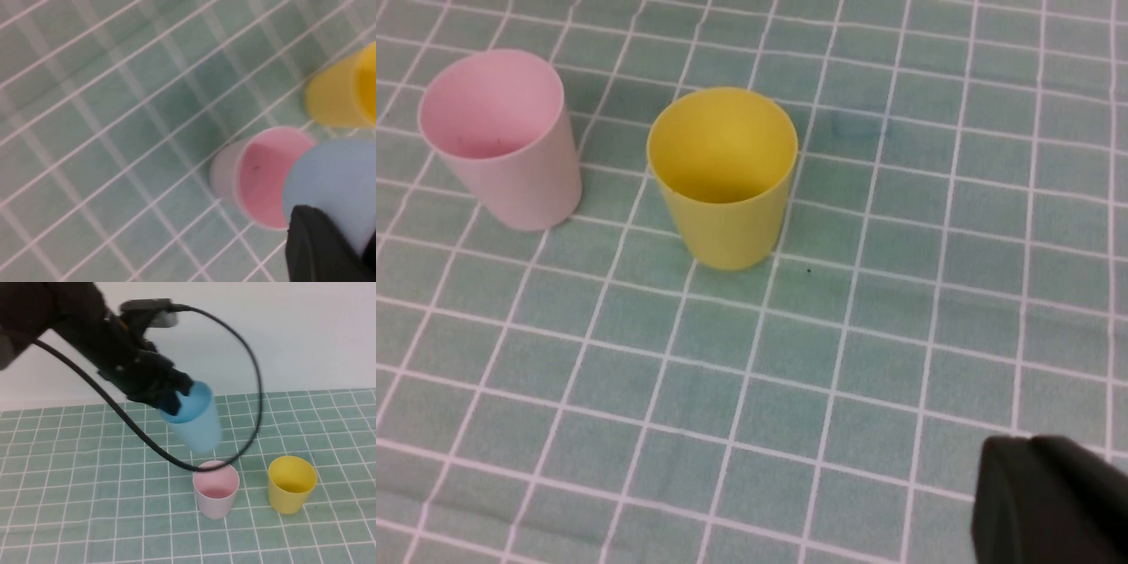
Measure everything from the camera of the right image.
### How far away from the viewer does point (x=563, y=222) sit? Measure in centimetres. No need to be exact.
about 45 centimetres

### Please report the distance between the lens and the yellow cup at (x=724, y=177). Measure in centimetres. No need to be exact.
about 44 centimetres

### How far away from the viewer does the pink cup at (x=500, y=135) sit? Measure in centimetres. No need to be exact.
about 44 centimetres

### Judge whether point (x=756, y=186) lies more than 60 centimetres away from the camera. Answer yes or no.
no

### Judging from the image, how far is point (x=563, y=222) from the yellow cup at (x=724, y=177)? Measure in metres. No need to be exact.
about 0.11 metres

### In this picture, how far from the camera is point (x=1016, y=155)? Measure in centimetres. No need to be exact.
about 47 centimetres

